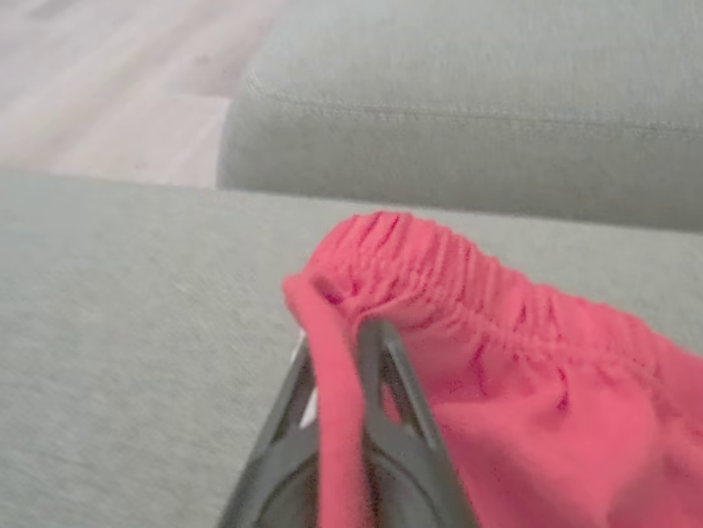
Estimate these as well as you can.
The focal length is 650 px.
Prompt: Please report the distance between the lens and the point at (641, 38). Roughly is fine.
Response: Looks like 43 centimeters.

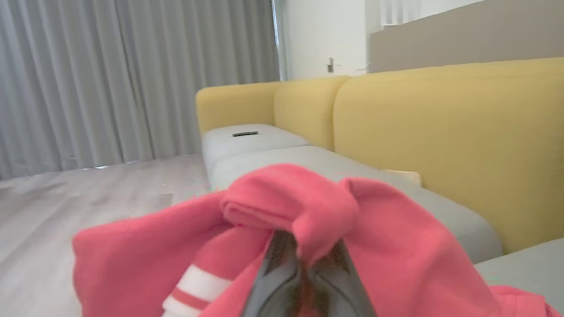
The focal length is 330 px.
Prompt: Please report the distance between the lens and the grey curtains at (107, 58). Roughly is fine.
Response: Looks like 334 centimeters.

